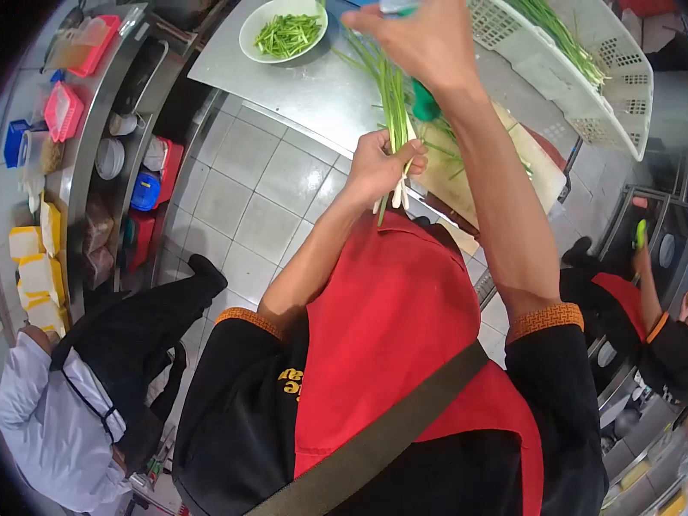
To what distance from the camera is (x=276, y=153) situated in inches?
49.01

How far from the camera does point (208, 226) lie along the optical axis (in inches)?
54.42

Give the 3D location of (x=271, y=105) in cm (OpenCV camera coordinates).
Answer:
(-13.7, -27.7, 41.1)

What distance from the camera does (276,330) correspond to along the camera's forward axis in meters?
0.343

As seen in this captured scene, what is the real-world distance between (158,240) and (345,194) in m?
1.503

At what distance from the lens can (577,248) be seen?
51.84 inches

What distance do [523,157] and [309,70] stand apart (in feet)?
1.414

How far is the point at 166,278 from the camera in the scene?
142.7cm

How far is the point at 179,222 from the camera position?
136.2 centimetres

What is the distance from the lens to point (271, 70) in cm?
38.6

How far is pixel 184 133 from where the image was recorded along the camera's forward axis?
100.3 centimetres

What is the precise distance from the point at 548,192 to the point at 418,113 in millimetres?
390

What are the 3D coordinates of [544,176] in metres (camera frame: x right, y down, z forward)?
(0.395, -0.170, 0.398)

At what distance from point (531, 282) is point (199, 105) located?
1.386 meters

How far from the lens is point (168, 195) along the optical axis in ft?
3.794

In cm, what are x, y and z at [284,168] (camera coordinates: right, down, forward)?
(-30.6, -44.9, 125.8)

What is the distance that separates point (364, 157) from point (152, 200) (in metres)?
1.198
